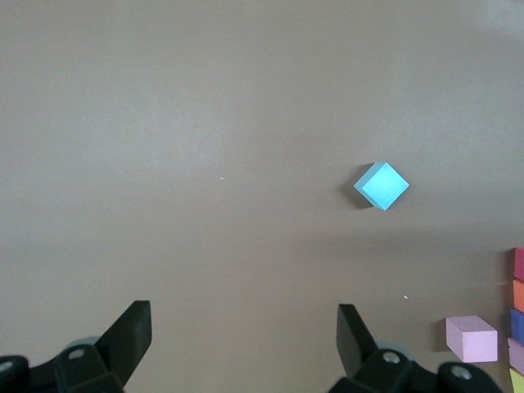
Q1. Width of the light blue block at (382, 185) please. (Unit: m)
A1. 0.072 m

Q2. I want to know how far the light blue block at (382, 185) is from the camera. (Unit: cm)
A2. 55.1 cm

